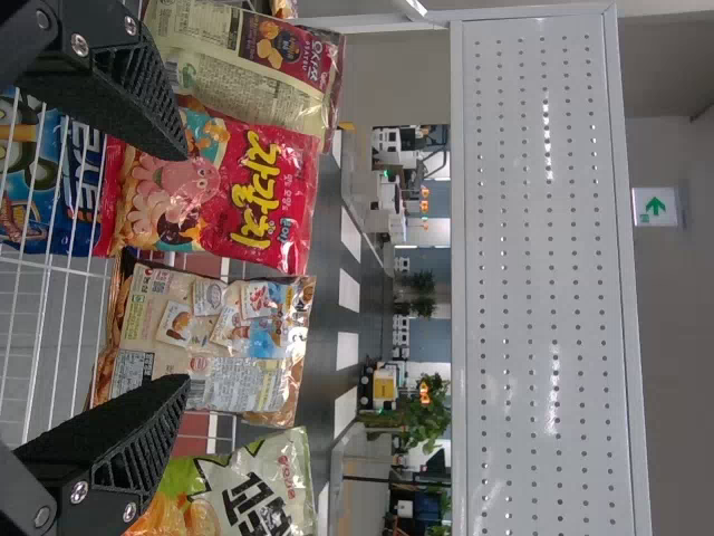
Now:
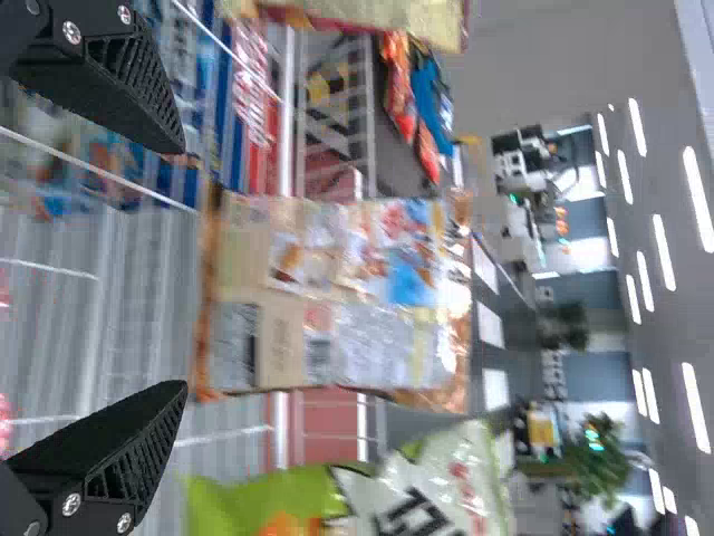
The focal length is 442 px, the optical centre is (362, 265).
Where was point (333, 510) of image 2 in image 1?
[196, 488]
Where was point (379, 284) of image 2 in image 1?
[243, 343]
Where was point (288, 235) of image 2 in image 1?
[181, 304]
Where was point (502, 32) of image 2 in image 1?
[388, 42]
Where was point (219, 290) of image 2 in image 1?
[125, 340]
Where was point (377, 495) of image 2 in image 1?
[227, 477]
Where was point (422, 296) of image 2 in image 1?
[272, 352]
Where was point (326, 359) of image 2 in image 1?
[201, 392]
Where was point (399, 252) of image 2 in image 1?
[260, 322]
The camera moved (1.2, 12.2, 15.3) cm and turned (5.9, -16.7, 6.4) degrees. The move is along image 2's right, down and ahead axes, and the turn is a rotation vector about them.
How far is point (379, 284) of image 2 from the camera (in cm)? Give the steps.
Same point in image 1: (243, 343)
Lens distortion: small
Without the rotation = (243, 343) rotated by (-5.9, 16.7, -6.4) degrees = (385, 394)
Parallax in y = 394 - 284 = 110 px
Pixels from centre = 394 - 265 = 129 px
Depth = (focal length · move down - pixels from centre · move ahead) / parallax = (442 · 12.2 - 129 · 15.3) / 110 = (5392.4 - 1973.7) / 110 = 3418.7 / 110 = 31.1 cm
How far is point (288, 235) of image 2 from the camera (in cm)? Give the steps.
Same point in image 1: (181, 304)
Lens distortion: small
Without the rotation = (181, 304) rotated by (-5.9, 16.7, -6.4) degrees = (325, 358)
Parallax in y = 358 - 235 = 123 px
Pixels from centre = 358 - 265 = 93 px
Depth = (focal length · move down - pixels from centre · move ahead) / parallax = (442 · 12.2 - 93 · 15.3) / 123 = (5392.4 - 1422.9) / 123 = 3969.5 / 123 = 32.3 cm
